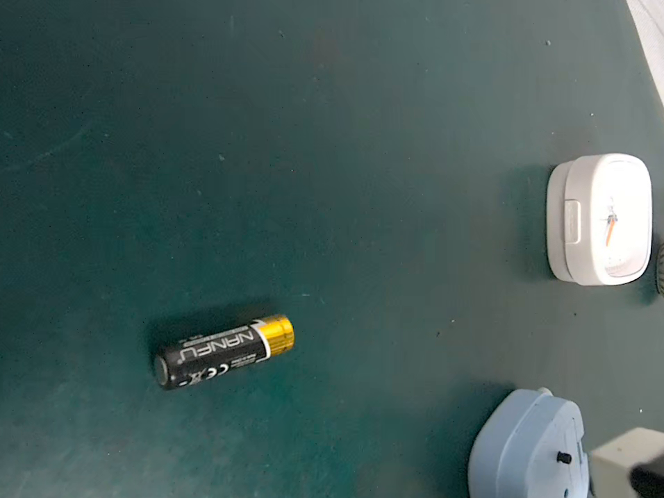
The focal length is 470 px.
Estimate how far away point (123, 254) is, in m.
0.14
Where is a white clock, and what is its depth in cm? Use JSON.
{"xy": [596, 187], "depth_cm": 32.4}
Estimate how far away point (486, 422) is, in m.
0.29
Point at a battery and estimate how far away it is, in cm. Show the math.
Pixel: (203, 358)
Edges: (155, 373), (292, 326)
Size in pixels = √((292 − 155)² + (373 − 326)²) = 145 px
Physical size ≈ 4.9 cm
Distance from the camera = focal length × physical size ÷ size in pixels = 470 × 4.9 ÷ 145 = 15.9 cm
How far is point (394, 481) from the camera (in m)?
0.23
